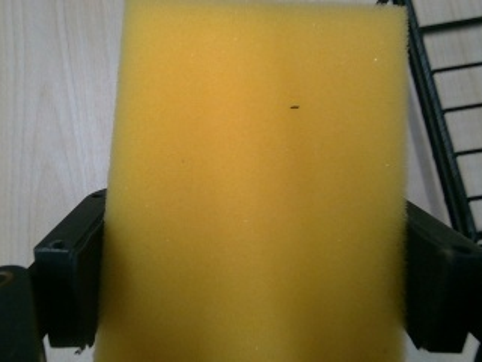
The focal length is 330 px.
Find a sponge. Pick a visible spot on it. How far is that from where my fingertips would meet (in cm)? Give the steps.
Where the fingertips would meet: at (234, 199), depth ≈ 11.2 cm
Sponge: at (259, 181), depth ≈ 7.1 cm
Ahead = object depth - fingertip depth = 7.1 - 11.2 = -4.1 cm
Right of the fingertips ≈ 0.2 cm
Down from the fingertips ≈ -0.6 cm
Straight-line distance = sqrt(ahead^2 + right^2 + down^2) = sqrt((-4.1)^2 + 0.2^2 + (-0.6)^2) = 4.1 cm
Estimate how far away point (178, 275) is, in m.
0.070
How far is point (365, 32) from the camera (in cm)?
7.3
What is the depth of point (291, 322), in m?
0.070
